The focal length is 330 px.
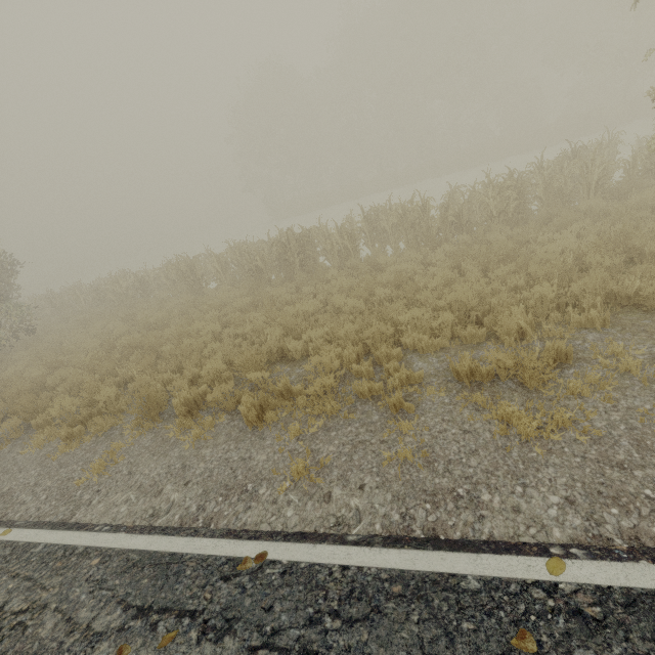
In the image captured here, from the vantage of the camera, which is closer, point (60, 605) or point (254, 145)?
point (60, 605)

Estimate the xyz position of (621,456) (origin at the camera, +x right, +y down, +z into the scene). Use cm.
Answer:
(281, 124, 313)

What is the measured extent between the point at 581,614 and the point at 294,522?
2.43 m

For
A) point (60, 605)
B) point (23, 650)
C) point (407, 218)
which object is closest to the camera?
point (23, 650)

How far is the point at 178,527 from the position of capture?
385 centimetres

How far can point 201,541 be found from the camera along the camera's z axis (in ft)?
11.4

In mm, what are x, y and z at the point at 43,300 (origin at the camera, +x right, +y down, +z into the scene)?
(-18956, -1810, 21859)

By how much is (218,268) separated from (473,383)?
12.3 meters

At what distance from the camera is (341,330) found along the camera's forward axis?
655 cm

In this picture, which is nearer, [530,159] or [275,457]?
[275,457]

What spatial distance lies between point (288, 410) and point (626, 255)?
24.5 feet

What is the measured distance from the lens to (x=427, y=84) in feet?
101

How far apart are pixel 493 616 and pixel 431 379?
3002 millimetres

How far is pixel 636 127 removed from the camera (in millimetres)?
22828

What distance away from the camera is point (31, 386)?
9.30m

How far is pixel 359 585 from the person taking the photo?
2.67 m

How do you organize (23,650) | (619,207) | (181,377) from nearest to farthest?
1. (23,650)
2. (181,377)
3. (619,207)

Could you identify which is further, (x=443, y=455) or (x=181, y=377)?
(x=181, y=377)

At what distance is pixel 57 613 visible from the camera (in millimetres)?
3197

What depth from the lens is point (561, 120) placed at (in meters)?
25.0

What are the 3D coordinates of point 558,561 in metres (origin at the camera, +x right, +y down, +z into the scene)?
(1.71, 1.74, 2.43)

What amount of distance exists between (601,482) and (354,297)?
232 inches
